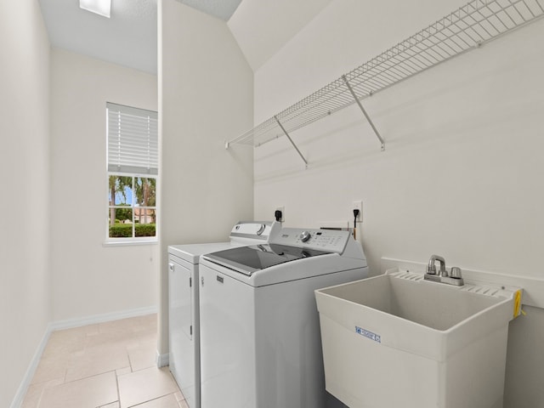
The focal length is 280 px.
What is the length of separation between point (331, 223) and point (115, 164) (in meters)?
2.83

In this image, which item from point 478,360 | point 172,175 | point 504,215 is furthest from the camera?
point 172,175

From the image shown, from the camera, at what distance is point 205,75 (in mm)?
2521

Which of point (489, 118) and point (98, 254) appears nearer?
point (489, 118)

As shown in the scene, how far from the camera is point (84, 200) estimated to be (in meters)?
3.10

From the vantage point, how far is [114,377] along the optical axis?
6.82 ft

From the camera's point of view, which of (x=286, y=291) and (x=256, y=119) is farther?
(x=256, y=119)

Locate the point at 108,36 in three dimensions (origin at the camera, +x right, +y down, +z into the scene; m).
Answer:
(-1.64, -1.68, 2.81)

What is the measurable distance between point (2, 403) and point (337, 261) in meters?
1.95

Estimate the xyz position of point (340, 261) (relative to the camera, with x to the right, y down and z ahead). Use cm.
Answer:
(33, 28, 136)

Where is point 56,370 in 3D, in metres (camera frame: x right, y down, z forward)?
(-1.68, 1.29, 2.18)

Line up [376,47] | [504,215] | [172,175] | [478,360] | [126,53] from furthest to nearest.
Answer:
[126,53] > [172,175] > [376,47] > [504,215] > [478,360]

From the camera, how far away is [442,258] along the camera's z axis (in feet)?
3.87

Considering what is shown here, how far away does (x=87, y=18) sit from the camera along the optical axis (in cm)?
256

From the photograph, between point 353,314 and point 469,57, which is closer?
point 353,314

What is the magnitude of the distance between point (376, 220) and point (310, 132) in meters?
0.82

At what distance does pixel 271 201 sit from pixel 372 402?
1716mm

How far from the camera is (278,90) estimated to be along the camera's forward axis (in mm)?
2400

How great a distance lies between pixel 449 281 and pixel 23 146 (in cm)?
272

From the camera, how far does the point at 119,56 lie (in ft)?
10.3

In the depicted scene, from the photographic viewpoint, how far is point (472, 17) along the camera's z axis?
1138 mm

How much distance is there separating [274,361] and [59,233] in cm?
294

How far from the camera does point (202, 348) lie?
1557 mm
